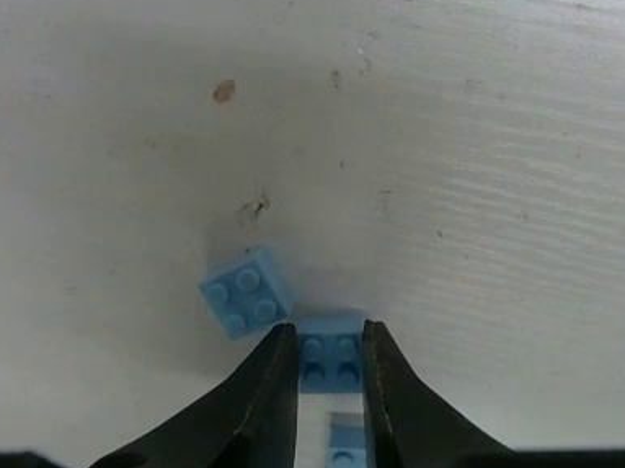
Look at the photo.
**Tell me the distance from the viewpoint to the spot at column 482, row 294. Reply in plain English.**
Close to 5.9 in.

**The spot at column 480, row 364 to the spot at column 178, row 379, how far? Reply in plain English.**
My estimate is 3.0 in.

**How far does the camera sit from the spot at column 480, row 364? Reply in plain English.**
Maybe 6.1 in.

